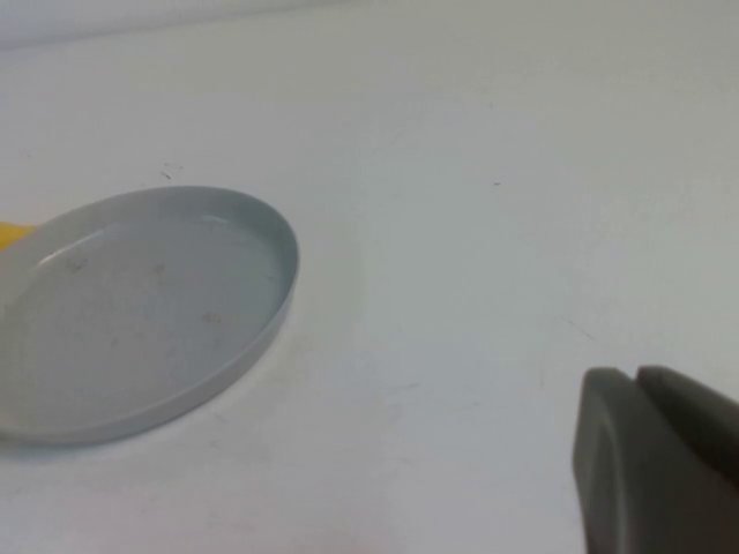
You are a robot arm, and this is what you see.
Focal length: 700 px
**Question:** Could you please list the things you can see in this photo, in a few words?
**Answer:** A round plate, gripper fingers, a partly hidden object, a tabletop

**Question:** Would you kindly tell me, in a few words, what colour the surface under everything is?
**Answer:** Mostly white

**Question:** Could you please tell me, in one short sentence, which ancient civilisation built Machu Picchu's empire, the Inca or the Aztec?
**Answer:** The Inca built Machu Picchu.

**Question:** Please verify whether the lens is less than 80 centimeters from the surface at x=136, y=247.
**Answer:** Yes

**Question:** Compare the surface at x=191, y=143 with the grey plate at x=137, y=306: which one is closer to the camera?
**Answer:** The grey plate at x=137, y=306

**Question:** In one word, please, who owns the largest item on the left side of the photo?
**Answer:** Unknown

